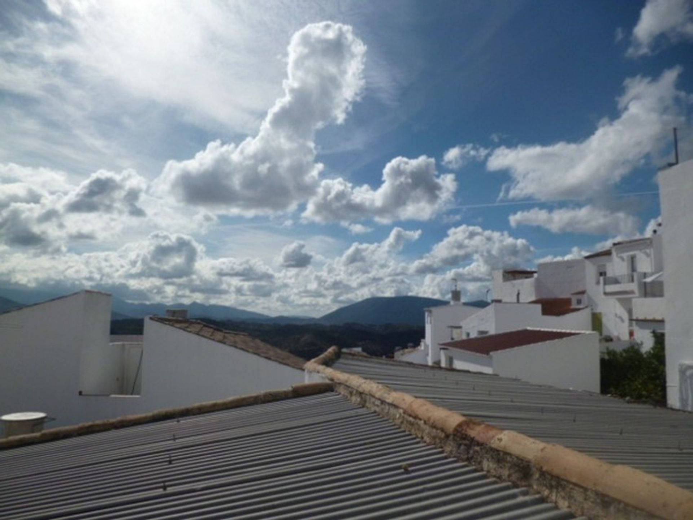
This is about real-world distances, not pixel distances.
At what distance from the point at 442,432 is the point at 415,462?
42 cm

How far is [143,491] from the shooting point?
452 centimetres

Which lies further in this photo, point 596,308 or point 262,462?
point 596,308

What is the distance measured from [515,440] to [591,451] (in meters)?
1.10

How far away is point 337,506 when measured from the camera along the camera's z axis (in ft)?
11.7

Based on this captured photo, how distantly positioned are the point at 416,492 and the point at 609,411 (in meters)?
5.39

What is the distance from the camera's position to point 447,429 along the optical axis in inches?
172

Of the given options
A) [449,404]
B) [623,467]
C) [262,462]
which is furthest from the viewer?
[449,404]

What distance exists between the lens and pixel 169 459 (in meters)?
5.40

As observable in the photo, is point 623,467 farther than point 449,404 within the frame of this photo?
No

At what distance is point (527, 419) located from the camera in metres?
5.87

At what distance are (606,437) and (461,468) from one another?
2.22 metres

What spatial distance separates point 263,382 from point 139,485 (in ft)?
32.2

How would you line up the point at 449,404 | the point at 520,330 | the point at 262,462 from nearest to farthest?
the point at 262,462 → the point at 449,404 → the point at 520,330

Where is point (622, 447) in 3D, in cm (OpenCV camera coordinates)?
(253, 172, 473)

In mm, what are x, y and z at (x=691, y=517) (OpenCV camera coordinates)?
(1601, 1198, 2395)

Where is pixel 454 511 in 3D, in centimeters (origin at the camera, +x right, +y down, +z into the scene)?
(68, 158, 324)

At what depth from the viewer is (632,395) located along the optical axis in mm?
21472

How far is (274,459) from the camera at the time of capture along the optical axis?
4.83m

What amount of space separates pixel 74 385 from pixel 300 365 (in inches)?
261

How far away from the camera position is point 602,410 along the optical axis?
25.6 feet

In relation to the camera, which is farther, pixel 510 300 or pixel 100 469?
pixel 510 300

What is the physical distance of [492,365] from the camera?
64.5 feet
